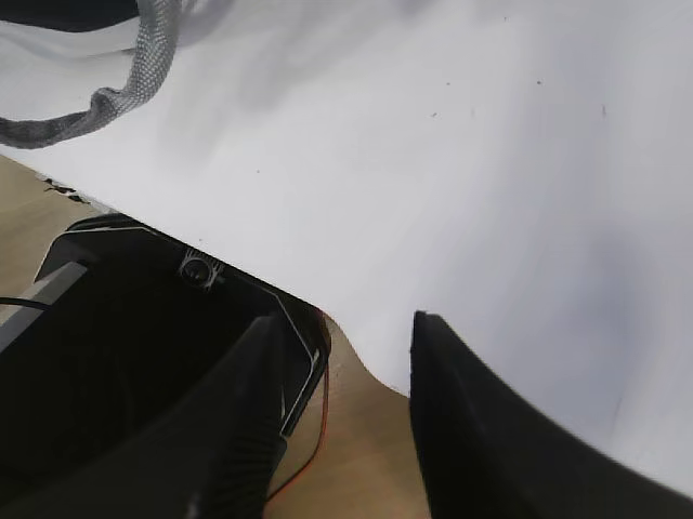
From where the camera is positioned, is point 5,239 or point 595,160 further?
point 5,239

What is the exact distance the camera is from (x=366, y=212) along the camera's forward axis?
31.6 cm

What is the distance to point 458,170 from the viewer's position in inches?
12.23

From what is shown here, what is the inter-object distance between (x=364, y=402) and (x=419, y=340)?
45.63 inches

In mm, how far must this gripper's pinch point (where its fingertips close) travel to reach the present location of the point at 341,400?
1146

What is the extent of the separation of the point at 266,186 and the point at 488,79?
0.143 metres

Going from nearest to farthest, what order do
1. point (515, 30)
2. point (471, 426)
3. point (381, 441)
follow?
point (471, 426) → point (515, 30) → point (381, 441)

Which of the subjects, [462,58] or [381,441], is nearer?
[462,58]

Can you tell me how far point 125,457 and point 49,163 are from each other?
30.4cm

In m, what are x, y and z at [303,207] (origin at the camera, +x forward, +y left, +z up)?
(0.318, 0.027, 0.020)

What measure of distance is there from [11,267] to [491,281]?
4.095 ft

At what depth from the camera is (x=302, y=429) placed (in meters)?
1.223

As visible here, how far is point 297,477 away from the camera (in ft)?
4.068

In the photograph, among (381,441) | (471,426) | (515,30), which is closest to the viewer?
(471,426)

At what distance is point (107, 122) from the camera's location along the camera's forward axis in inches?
10.00

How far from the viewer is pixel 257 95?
31.2 centimetres

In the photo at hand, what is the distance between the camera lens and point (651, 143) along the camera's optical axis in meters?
0.303

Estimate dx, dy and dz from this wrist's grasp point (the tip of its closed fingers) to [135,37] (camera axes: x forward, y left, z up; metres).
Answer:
(0.114, 0.092, 0.115)

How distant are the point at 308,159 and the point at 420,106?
7.2 centimetres

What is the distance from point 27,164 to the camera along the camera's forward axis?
32.1cm

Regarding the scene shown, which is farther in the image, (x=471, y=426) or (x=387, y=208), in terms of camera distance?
(x=387, y=208)

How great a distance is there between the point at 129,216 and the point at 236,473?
0.930 ft

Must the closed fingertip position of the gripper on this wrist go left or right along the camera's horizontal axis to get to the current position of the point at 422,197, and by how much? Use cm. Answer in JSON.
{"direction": "right", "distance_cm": 4.5}

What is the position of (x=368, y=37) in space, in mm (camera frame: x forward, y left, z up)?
(305, -11, 116)

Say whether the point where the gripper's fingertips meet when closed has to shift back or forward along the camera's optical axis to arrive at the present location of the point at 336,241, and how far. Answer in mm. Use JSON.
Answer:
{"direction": "forward", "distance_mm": 198}

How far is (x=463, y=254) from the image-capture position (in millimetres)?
316

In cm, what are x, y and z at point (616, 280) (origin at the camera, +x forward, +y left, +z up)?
(31.2, -15.6, -2.4)
